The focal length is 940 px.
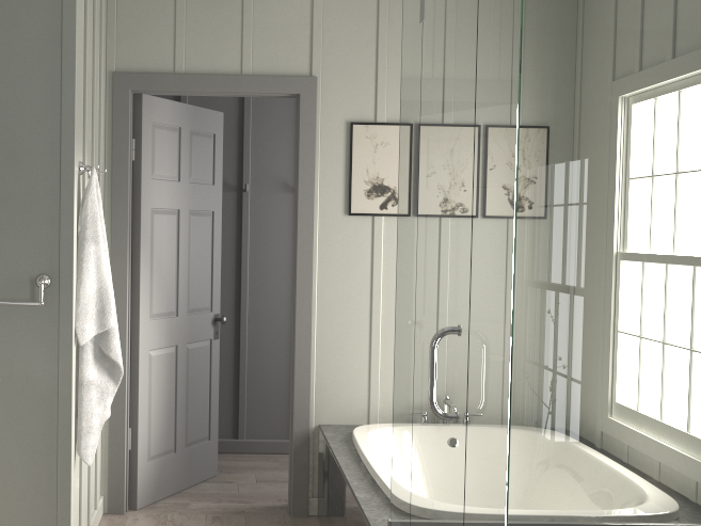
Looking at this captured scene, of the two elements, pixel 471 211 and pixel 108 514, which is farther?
pixel 108 514

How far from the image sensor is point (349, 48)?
15.4 feet

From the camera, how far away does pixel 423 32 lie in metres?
2.73

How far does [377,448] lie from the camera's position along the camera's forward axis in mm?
4365

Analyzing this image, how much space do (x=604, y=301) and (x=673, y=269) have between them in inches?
5.8

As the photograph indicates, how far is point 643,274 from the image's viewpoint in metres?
1.91

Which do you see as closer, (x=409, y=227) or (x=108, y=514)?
(x=409, y=227)

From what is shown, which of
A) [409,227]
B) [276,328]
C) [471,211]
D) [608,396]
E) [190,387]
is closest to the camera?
[608,396]

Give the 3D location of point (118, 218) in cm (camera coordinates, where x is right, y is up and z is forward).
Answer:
(-114, 22, 455)

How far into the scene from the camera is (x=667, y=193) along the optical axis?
75.3 inches

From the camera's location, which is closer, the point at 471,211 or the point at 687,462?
the point at 687,462

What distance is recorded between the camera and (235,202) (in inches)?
234

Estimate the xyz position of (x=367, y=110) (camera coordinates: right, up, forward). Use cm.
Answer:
(8, 76, 472)

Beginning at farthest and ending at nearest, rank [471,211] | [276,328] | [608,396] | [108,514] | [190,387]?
[276,328]
[190,387]
[108,514]
[471,211]
[608,396]

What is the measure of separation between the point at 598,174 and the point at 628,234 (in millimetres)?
131

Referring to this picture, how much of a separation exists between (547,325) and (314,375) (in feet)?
9.60

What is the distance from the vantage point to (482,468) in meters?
2.06

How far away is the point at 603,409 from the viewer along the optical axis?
1.91m

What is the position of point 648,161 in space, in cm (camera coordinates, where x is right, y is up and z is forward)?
(57, 20, 190)

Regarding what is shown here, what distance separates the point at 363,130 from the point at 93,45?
4.57 feet

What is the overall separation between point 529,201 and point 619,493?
60cm

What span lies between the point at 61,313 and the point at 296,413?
5.04 feet

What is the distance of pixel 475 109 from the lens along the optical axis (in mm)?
2170
